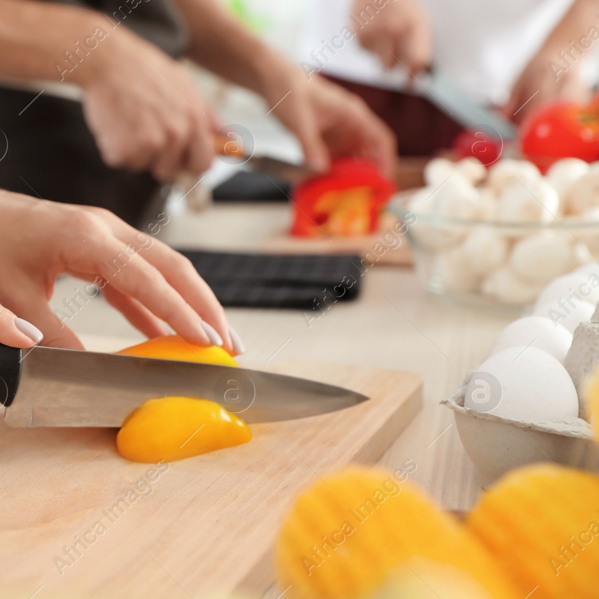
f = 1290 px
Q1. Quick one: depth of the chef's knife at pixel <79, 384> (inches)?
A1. 25 in.

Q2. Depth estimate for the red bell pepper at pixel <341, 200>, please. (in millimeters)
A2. 1108 mm.

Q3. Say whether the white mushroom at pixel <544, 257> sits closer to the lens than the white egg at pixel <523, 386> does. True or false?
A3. False.

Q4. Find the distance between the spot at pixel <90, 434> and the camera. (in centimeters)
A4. 65 cm.

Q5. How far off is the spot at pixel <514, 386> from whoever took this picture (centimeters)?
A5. 56 cm.

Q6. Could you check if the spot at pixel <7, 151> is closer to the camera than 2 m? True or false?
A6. True.

